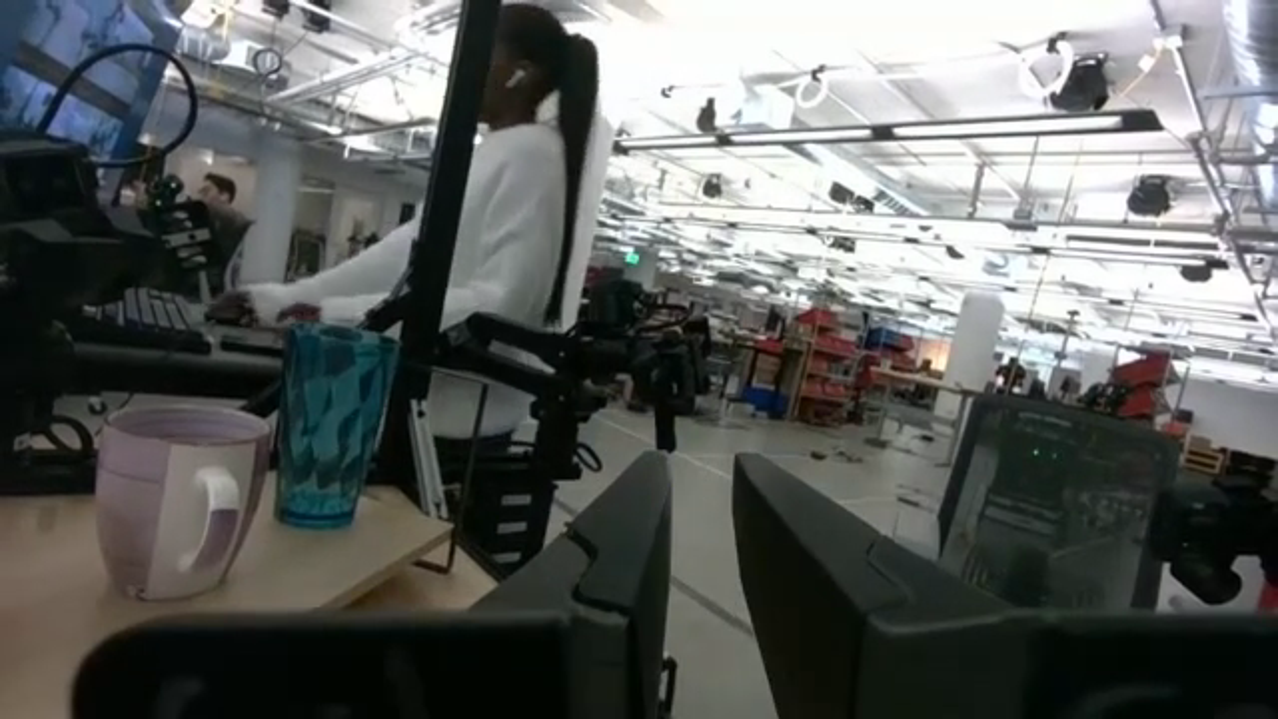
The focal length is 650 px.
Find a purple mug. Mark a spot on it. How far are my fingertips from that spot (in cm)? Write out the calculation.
Where the fingertips would meet: pixel (704, 479), depth ≈ 11.0 cm
Purple mug: pixel (184, 456), depth ≈ 37.3 cm
Forward = object depth - fingertip depth = 37.3 - 11.0 = 26.3 cm
Right of the fingertips ≈ -27.8 cm
Down from the fingertips ≈ 3.3 cm
Straight-line distance = √(forward² + right² + down²) = √(26.3² + (-27.8)² + 3.3²) = 38.4 cm
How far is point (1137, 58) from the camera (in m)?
3.575
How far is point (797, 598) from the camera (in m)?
0.073
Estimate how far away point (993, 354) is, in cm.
490.9
